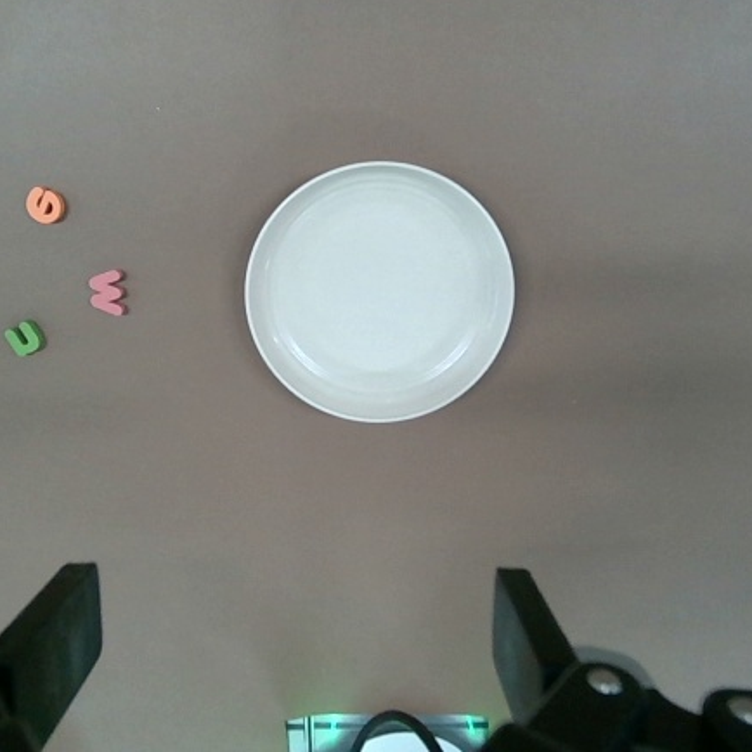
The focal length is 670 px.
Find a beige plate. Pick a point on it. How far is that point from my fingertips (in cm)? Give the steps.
Where the fingertips would meet: at (303, 583), depth ~ 16.4 cm
Beige plate: at (380, 291), depth ~ 51.5 cm
Ahead = object depth - fingertip depth = 51.5 - 16.4 = 35.1 cm
Right of the fingertips ~ 3.6 cm
Down from the fingertips ~ -9.6 cm
Straight-line distance = sqrt(ahead**2 + right**2 + down**2) = sqrt(35.1**2 + 3.6**2 + (-9.6)**2) = 36.6 cm
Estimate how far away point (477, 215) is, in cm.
48.0
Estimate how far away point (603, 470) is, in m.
0.56
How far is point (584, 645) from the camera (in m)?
0.61
